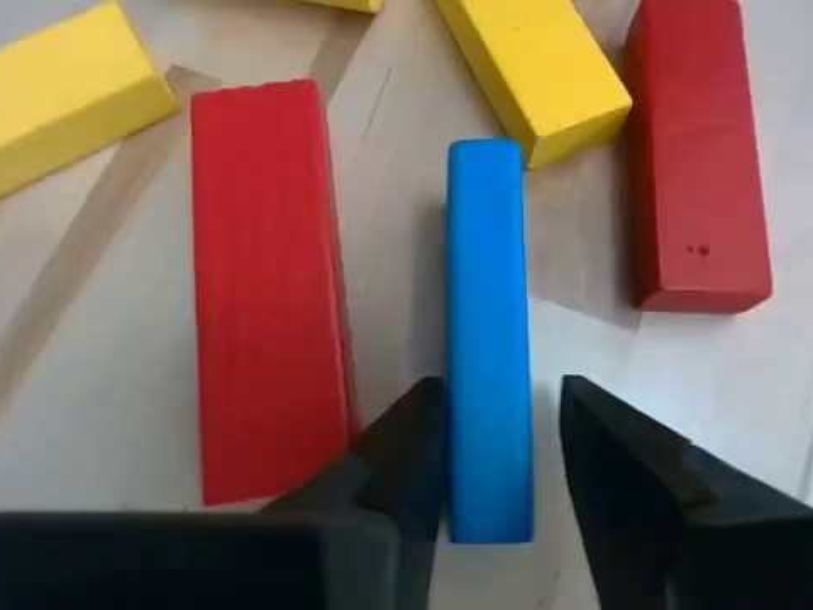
Stitching this image onto the right end of a panorama, would the yellow block at x=7, y=117 sit nearer the stitch line than the far edge? Format: JSON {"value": "yes"}
If a robot mixed up left and right and fetched what it thought was the left one of the small blue rectangular block at x=490, y=399 and the yellow block at x=7, y=117 in this image, which would it bring, the small blue rectangular block at x=490, y=399 or the yellow block at x=7, y=117? Format: JSON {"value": "the small blue rectangular block"}
If a printer prints this photo starting from its top edge, which of the yellow block at x=7, y=117 or the small blue rectangular block at x=490, y=399 gets printed first? Format: JSON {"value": "the yellow block"}
